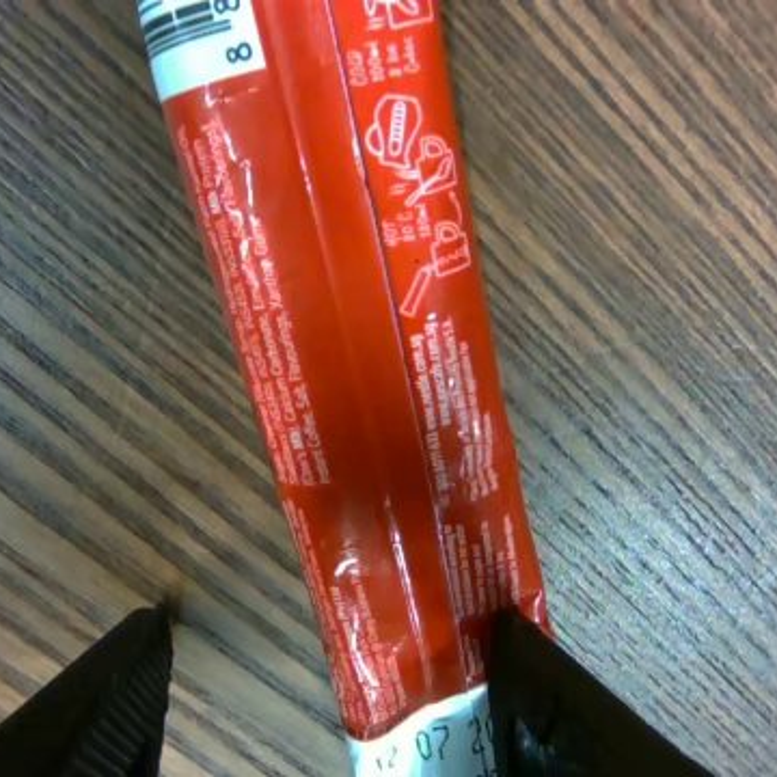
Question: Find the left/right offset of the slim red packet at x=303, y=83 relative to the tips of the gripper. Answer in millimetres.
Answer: 2 to the left

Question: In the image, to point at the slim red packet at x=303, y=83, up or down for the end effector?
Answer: up

